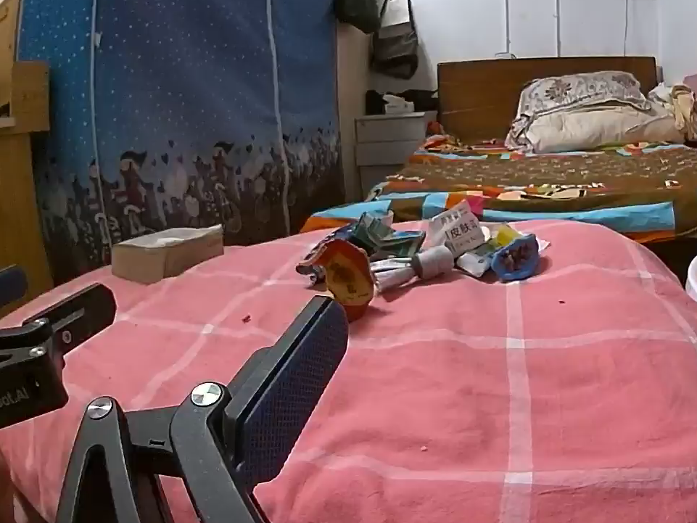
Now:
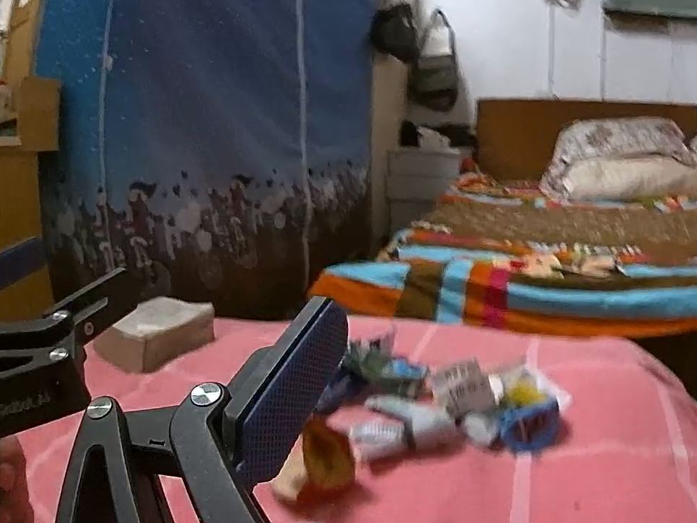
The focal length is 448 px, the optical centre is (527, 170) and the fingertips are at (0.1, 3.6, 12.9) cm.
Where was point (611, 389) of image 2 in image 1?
[582, 239]
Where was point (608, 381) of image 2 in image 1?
[579, 233]
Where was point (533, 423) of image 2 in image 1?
[518, 254]
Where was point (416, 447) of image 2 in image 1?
[422, 274]
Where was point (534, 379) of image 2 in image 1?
[515, 231]
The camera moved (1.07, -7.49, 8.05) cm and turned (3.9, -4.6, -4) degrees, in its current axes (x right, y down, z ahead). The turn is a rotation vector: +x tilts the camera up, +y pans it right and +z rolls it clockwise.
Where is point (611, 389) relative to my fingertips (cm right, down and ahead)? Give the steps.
In image 1: (582, 239)
Lens distortion: too large to triangulate
Estimated depth ≈ 30.6 cm
Right of the camera ≈ 6.3 cm
Down from the camera ≈ 16.6 cm
From the fingertips = (right, down, depth) - fingertips = (6.3, 16.6, 30.6) - (0.1, 3.6, 12.9) = (6.2, 13.0, 17.7) cm
Between the fingers? no
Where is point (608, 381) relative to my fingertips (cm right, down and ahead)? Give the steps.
In image 1: (579, 233)
Lens distortion: too large to triangulate
Estimated depth ≈ 31.7 cm
Right of the camera ≈ 6.3 cm
Down from the camera ≈ 16.4 cm
From the fingertips = (right, down, depth) - fingertips = (6.3, 16.4, 31.7) - (0.1, 3.6, 12.9) = (6.2, 12.8, 18.8) cm
Between the fingers? no
